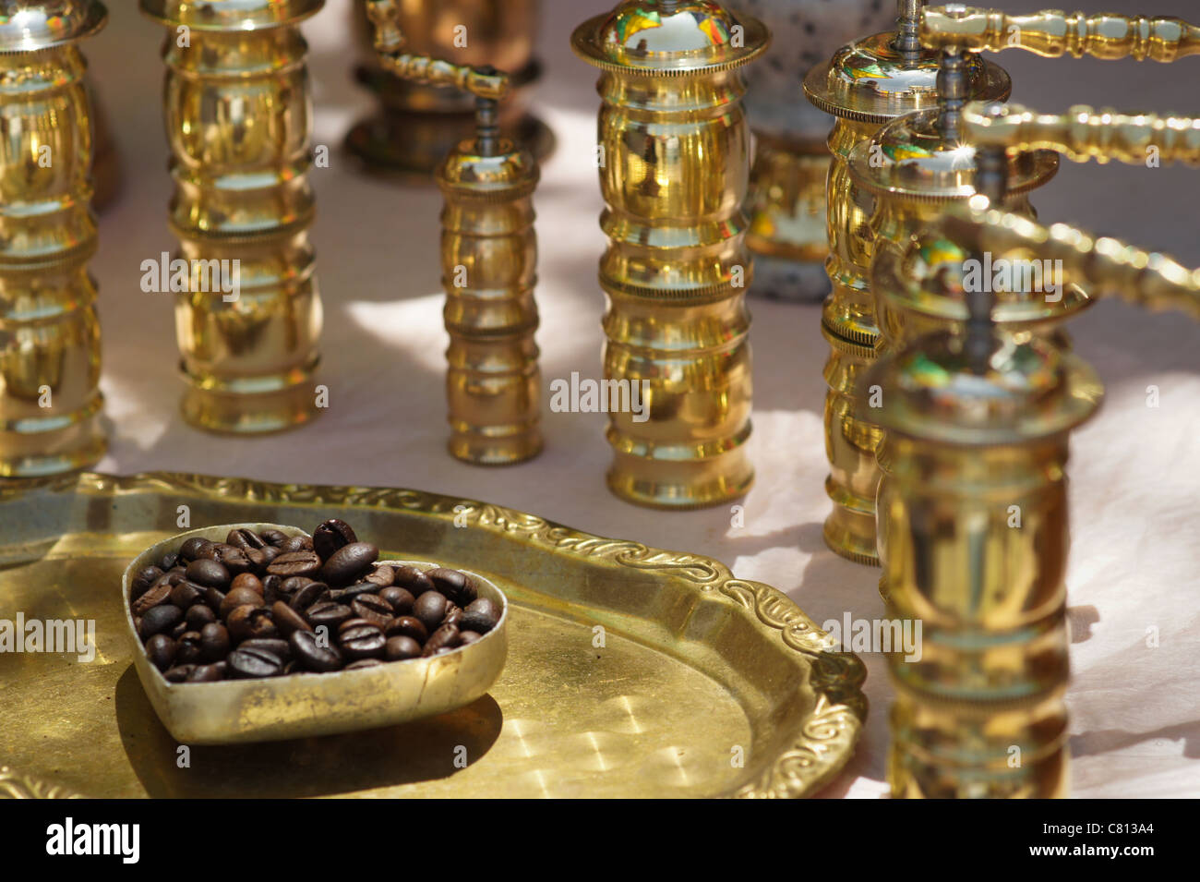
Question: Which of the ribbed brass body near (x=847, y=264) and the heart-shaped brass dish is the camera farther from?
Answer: Farther: the ribbed brass body

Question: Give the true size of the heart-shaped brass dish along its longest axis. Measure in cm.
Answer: Around 9.6 cm long.

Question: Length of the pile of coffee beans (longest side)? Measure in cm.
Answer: 10.1 cm, roughly.

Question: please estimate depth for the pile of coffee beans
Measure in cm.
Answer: It's roughly 73.6 cm from the lens.

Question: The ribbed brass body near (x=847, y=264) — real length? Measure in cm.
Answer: Probably 16.7 cm.

